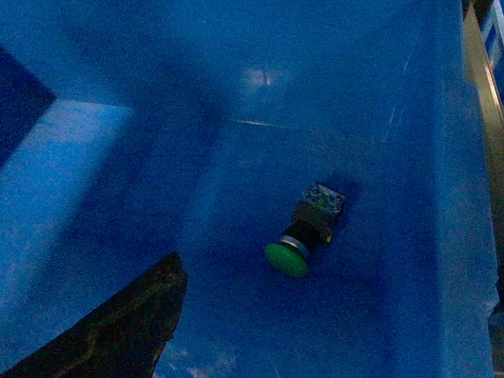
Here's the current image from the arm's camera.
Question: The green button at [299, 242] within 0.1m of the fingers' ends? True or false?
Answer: False

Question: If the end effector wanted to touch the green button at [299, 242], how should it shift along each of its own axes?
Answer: Left by 0.017m, down by 0.119m, forward by 0.153m

